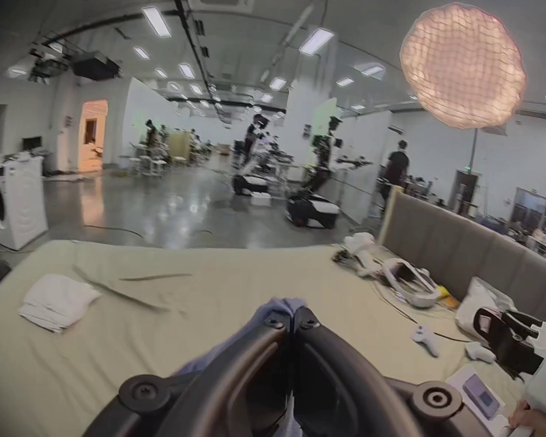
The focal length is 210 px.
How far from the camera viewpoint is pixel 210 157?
640.8 cm

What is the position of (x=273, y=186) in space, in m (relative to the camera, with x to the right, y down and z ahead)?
(0.015, -0.692, 4.583)

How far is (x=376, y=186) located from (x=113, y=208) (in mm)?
3793

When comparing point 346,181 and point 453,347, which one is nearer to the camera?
point 453,347

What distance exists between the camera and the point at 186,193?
3668mm

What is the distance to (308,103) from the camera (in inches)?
211.63

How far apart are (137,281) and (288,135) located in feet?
18.642

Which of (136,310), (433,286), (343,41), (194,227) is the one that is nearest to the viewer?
(136,310)

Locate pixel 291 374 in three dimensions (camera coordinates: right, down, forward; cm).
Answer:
(0.7, 7.8, 8.6)

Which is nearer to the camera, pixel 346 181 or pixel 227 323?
pixel 227 323

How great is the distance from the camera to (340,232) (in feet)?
8.936

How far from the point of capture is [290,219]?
2.962 metres

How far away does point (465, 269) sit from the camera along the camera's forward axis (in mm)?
627

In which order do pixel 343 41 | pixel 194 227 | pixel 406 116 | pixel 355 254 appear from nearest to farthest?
pixel 355 254 → pixel 194 227 → pixel 343 41 → pixel 406 116

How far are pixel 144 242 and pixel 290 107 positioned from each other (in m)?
5.248

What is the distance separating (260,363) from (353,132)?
3776mm

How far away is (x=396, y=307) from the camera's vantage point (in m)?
0.643

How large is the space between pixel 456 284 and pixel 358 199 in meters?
2.517

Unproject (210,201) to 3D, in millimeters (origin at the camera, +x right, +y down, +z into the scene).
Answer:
(-1032, -280, 3376)

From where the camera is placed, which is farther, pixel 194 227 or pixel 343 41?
pixel 343 41

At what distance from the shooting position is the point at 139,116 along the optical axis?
210.21 inches

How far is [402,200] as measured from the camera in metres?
1.033

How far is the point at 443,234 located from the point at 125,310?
1.282m
